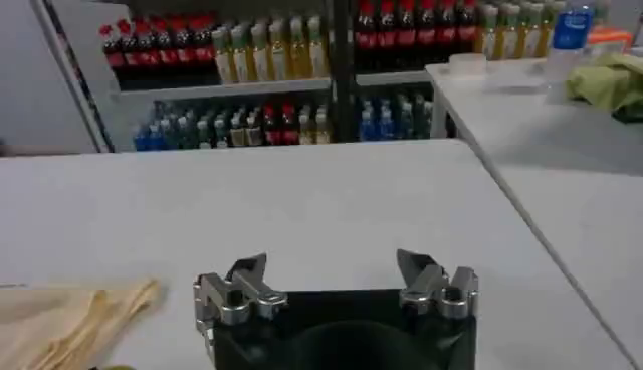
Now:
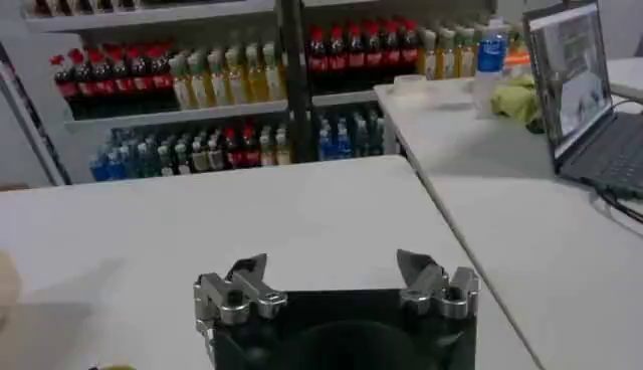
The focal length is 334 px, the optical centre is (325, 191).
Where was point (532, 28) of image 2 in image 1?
out of view
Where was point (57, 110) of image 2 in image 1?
[105, 80]
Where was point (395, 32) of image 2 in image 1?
[452, 7]
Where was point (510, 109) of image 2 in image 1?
[592, 93]
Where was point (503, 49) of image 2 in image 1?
[588, 24]
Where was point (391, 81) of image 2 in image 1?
[445, 61]
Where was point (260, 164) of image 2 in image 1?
[298, 143]
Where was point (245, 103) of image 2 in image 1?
[287, 79]
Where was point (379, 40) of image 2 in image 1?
[433, 16]
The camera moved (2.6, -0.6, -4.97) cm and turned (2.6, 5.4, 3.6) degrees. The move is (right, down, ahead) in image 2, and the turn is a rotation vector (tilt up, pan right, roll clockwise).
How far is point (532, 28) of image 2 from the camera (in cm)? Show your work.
In image 1: out of view, so can't triangulate
Depth by eye ≈ 50.1 cm
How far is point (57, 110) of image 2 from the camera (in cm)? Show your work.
In image 1: (105, 80)
Lens distortion: small
With the camera's turn undone = (105, 80) rotated by (-2.6, -5.4, -3.6) degrees = (54, 105)
Disparity in y = 105 − 110 = -5 px, too small to triangulate
Depth by eye ≈ 188.1 cm
